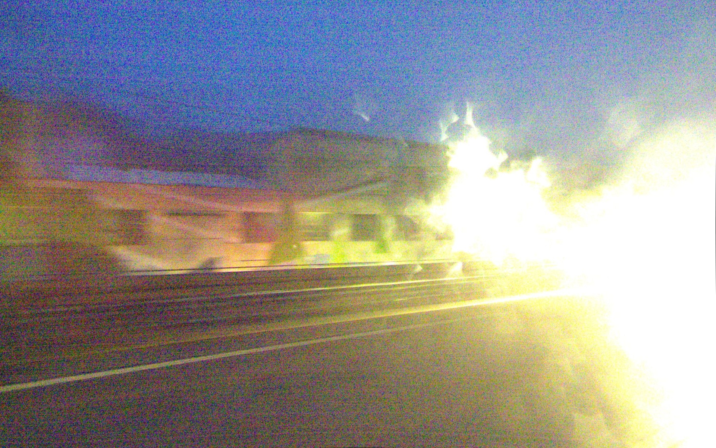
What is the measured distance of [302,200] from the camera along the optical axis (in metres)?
33.4

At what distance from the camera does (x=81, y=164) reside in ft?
244

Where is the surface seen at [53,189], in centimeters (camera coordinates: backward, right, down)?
(-2537, -2120, -244)

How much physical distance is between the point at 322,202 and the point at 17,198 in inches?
853

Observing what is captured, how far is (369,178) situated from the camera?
119ft

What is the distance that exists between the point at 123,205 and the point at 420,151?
1074 inches

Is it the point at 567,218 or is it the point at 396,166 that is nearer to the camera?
the point at 396,166

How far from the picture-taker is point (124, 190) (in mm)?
27201

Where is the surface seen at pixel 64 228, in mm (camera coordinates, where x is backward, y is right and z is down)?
(-25689, -20739, 95)

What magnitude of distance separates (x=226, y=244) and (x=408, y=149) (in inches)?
789

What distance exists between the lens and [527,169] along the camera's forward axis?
5698 cm

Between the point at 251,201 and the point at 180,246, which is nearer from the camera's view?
the point at 180,246

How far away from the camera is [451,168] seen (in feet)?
134

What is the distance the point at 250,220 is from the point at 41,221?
1396cm

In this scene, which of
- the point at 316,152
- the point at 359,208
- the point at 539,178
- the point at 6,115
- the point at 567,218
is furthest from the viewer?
the point at 567,218

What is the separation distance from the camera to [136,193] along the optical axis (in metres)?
27.6

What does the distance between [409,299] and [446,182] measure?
34718 millimetres

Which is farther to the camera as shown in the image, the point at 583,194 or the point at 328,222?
the point at 583,194

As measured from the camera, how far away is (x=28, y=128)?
976 inches

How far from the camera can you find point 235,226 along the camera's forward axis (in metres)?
30.8

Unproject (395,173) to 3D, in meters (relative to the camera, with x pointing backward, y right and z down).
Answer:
(-37.87, 3.59, -5.27)

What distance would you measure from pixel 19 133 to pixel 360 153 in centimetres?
2539

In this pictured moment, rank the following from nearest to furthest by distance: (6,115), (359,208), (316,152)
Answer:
1. (6,115)
2. (316,152)
3. (359,208)
